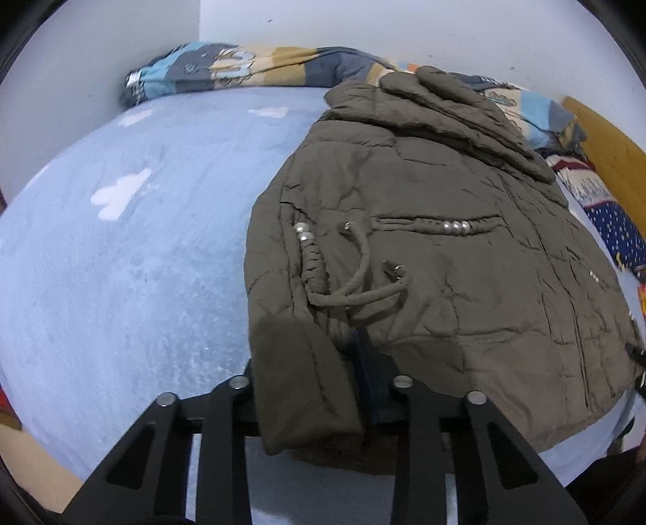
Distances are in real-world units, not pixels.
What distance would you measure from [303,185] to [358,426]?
0.547 ft

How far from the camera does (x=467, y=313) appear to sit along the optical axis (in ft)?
0.416

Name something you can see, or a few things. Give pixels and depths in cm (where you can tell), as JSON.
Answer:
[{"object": "bed", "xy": [141, 242], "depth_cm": 16.5}, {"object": "blanket", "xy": [614, 226]}, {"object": "jacket", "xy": [424, 250], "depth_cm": 15.9}, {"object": "quilt", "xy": [226, 69], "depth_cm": 49.0}]

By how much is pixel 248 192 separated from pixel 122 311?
0.146 meters

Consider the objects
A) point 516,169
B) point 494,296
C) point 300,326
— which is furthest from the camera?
point 516,169

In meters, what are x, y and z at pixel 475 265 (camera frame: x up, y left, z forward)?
(0.003, -0.106, 0.149)

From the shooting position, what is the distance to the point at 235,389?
7.3cm

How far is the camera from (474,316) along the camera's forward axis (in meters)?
0.125

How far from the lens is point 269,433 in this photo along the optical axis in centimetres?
6.3

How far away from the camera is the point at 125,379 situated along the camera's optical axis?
3.97 inches

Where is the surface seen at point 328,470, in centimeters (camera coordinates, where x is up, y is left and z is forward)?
(-9.6, -0.3, 9.1)

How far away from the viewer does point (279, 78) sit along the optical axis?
52.6cm

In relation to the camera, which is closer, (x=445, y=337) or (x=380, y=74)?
(x=445, y=337)

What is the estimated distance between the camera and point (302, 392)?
7.5 centimetres

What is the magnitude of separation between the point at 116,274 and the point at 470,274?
255 millimetres

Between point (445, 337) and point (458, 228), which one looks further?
point (458, 228)

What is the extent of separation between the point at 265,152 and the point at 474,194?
232mm

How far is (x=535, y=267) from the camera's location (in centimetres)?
14.9
